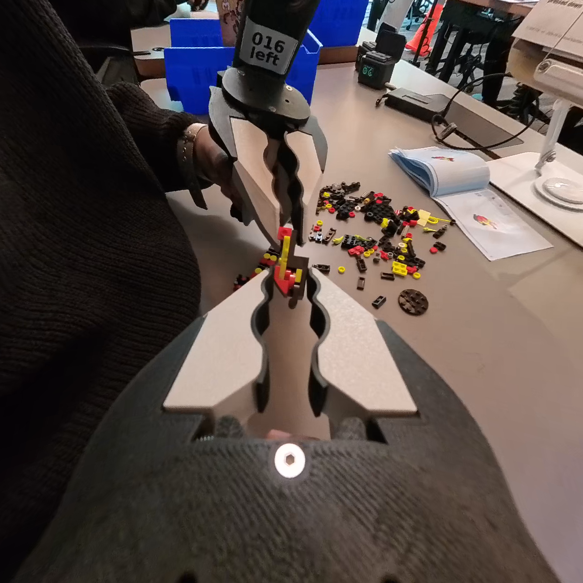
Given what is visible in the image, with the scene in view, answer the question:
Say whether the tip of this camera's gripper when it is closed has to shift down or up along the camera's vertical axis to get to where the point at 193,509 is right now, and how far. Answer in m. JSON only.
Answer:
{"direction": "down", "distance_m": 0.053}

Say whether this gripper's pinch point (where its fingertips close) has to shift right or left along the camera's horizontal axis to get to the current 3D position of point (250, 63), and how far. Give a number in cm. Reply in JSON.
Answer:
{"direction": "left", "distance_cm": 3.3}

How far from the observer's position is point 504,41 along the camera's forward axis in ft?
4.757

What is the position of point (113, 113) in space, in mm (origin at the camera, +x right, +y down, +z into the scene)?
(-147, -147, 203)

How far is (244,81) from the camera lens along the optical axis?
18.9 centimetres

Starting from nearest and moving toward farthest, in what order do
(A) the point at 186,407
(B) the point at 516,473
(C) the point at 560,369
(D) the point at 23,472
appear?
1. (A) the point at 186,407
2. (D) the point at 23,472
3. (B) the point at 516,473
4. (C) the point at 560,369

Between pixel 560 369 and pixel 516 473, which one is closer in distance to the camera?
pixel 516 473

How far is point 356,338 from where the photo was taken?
8.5 centimetres

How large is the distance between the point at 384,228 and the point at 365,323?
27.7 cm

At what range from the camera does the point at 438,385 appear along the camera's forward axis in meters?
0.069

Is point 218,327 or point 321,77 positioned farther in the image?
point 321,77

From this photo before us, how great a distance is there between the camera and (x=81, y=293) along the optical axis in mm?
167

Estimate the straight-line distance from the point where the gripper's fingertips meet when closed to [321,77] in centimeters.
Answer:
74.7

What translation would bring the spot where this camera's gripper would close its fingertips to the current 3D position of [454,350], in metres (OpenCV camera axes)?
(0.162, 0.073, 0.090)

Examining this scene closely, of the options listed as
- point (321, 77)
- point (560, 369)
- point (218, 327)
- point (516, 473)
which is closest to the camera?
point (218, 327)

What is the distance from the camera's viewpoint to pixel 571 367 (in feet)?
0.775

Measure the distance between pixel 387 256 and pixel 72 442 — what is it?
32.4 cm

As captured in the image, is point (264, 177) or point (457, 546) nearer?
point (457, 546)

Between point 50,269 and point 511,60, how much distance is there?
0.571 metres

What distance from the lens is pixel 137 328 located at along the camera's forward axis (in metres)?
0.192

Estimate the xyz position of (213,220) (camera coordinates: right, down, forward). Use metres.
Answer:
(-0.107, -0.097, 0.335)

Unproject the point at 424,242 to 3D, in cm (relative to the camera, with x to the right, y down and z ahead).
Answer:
(17.6, -6.5, 32.5)

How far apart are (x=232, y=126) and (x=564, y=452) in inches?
14.13

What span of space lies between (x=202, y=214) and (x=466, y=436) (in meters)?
0.357

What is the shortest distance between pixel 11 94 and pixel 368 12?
16.981ft

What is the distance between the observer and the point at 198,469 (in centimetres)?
4.8

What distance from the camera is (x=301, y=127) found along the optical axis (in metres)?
0.197
